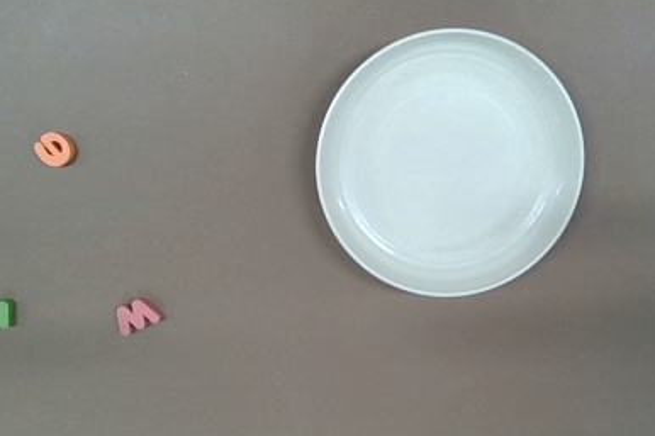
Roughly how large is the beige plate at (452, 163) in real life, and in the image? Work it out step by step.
Actual size ≈ 19.8 cm
Edges: (316, 162), (584, 162)
Size in the image = 584 - 316 = 268 px
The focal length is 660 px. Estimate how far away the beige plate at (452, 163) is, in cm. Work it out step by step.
Depth = focal length × actual size / size in the image = 660 × 19.8 / 268 = 48.8 cm
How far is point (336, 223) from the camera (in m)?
0.499
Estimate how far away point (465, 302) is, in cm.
54.0
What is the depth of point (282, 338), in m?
0.548
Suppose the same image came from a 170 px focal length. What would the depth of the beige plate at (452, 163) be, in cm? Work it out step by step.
Depth = focal length × actual size / size in the image = 170 × 19.8 / 268 = 12.6 cm
